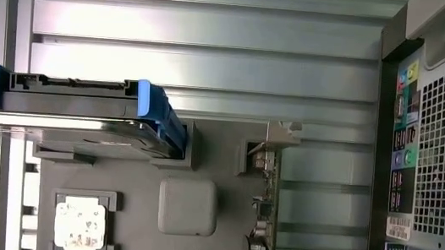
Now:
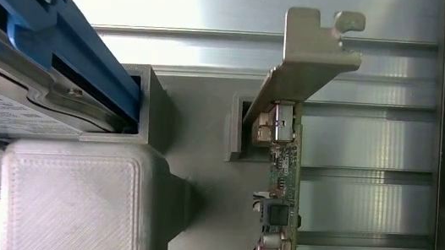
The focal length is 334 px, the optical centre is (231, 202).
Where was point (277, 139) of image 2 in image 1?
[266, 169]
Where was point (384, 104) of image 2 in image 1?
[340, 140]
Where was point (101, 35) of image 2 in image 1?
hidden
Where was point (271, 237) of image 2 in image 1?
[261, 222]
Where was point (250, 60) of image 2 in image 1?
[253, 109]
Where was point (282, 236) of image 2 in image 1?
[267, 221]
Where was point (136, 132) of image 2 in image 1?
[183, 158]
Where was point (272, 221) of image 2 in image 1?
[262, 213]
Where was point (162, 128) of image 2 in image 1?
[196, 154]
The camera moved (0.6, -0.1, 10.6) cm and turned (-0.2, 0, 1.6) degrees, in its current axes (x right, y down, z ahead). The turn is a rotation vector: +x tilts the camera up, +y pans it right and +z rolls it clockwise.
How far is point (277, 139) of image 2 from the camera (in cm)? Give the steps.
In image 1: (266, 169)
Lens distortion: small
Without the rotation = (266, 169) rotated by (0.2, 0, -1.6) degrees = (265, 167)
Shift in y = 167 − 139 = 28 px
Pixels from centre = 167 − 202 = -35 px
Depth = (focal length × move down − pixels from centre × move ahead) / shift = (334 × (-0.1) − (-35) × 10.6) / 28 = (-33.4 − (-371)) / 28 = 337.6 / 28 = 12.1 cm
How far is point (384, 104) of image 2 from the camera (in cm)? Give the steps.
In image 1: (340, 140)
Lens distortion: small
Without the rotation = (340, 140) rotated by (0.2, 0, -1.6) degrees = (338, 136)
Shift in x = 338 − 384 = -46 px
Pixels from centre = 338 − 231 = 107 px
Depth = (focal length × move right − pixels from centre × move ahead) / shift = (334 × 0.6 − 107 × 10.6) / (-46) = (200.4 − 1134.2) / (-46) = -933.8 / (-46) = 20.3 cm
